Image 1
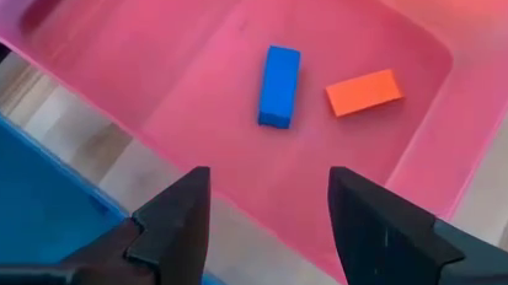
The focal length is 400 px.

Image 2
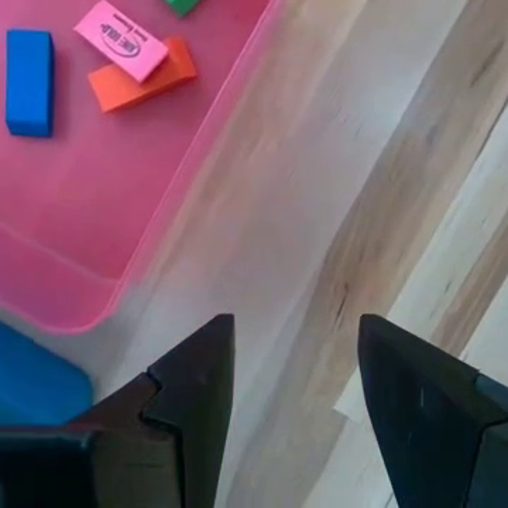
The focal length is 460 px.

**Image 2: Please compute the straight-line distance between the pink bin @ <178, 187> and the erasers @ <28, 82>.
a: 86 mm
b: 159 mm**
a

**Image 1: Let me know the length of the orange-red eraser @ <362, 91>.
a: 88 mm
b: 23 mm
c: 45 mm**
c

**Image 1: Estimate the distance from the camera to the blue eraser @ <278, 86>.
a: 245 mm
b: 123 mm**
a

